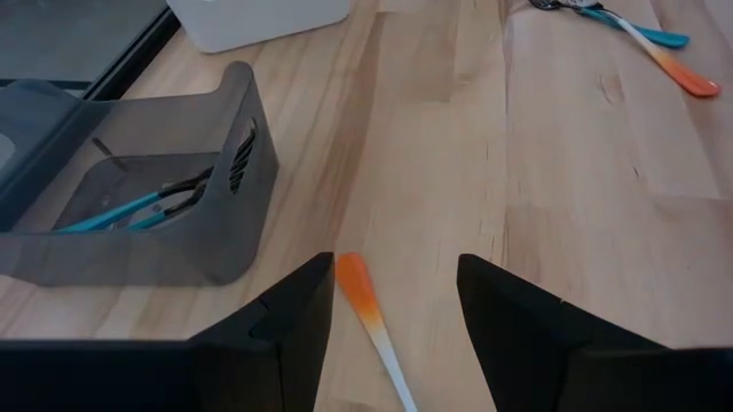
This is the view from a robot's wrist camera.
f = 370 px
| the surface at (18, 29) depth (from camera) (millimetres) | 2413 |
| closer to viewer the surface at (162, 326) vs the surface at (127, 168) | surface at (162, 326) |
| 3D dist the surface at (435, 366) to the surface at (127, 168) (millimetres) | 300 |
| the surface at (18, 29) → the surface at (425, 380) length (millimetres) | 3452 |
